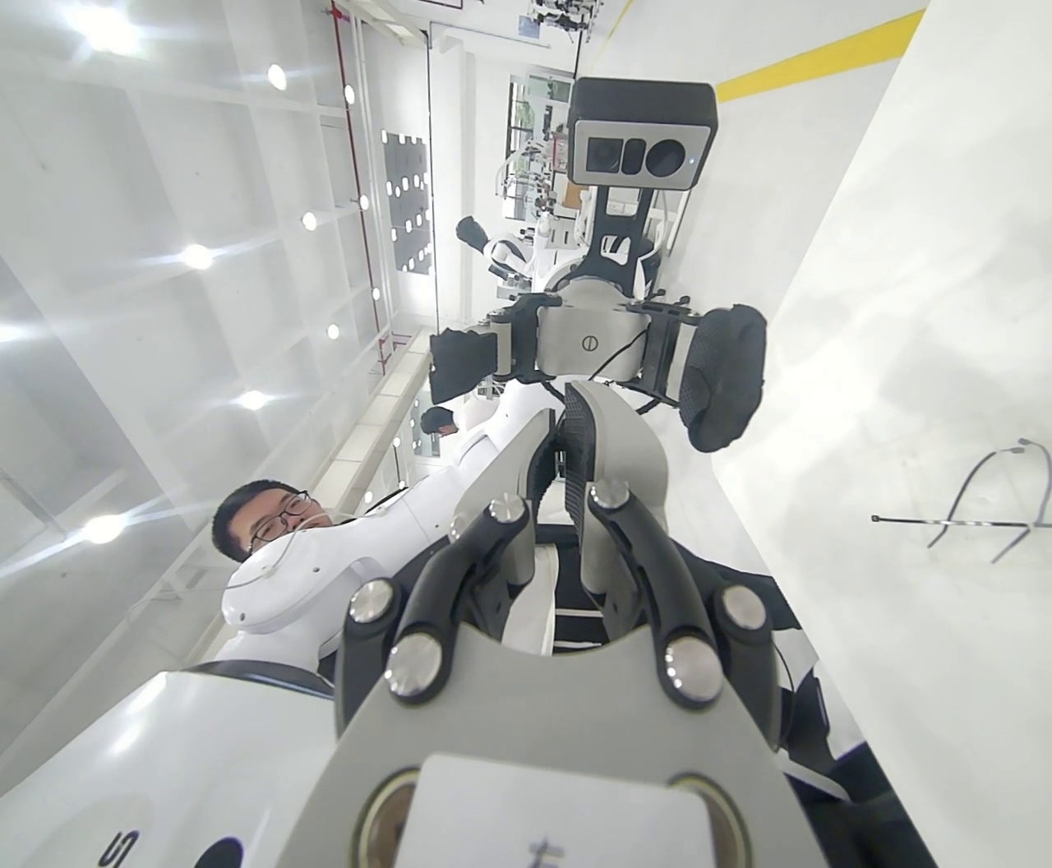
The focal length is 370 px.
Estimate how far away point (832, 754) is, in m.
0.676
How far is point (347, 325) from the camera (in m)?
5.764
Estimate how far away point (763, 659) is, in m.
0.062
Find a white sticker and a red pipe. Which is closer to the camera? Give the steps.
White sticker: at (477, 812), depth ≈ 4.6 cm
Red pipe: at (341, 58), depth ≈ 523.3 cm
Comparison: 4.6 < 523.3
Closer to the camera: white sticker
